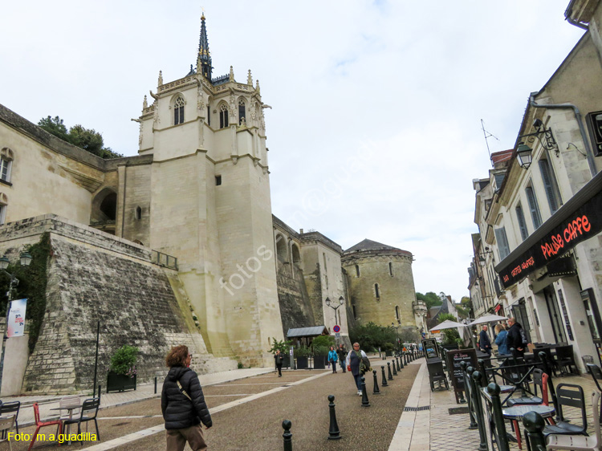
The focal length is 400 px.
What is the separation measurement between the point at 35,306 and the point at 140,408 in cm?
674

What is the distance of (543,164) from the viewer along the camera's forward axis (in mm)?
10422

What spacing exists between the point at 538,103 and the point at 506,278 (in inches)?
164

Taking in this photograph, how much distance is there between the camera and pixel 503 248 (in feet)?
52.2

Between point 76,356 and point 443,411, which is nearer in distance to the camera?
point 443,411

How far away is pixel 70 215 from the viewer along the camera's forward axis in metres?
24.6

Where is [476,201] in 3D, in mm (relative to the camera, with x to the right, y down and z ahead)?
(10858, -1466, 24516)

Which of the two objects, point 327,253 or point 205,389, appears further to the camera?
point 327,253

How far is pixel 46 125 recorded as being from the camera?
3384 centimetres

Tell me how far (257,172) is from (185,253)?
7915mm

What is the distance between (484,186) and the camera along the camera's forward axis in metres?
24.2

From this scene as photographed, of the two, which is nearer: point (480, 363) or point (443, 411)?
point (480, 363)

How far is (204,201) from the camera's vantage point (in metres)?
25.2

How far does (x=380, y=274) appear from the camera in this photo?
5000 cm

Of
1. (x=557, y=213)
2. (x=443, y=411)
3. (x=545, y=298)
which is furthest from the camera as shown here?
(x=545, y=298)

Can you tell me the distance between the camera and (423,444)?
4922 mm

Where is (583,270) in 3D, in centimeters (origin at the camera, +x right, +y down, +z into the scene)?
(612, 98, 859)

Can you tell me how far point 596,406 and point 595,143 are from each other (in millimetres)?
3434

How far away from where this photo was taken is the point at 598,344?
850cm

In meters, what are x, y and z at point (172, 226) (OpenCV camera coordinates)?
(-8.11, 0.08, 24.92)

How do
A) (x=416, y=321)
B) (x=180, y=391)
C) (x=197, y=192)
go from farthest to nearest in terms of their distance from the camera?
(x=416, y=321), (x=197, y=192), (x=180, y=391)

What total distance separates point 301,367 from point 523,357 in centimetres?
1552

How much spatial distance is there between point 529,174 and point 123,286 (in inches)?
657
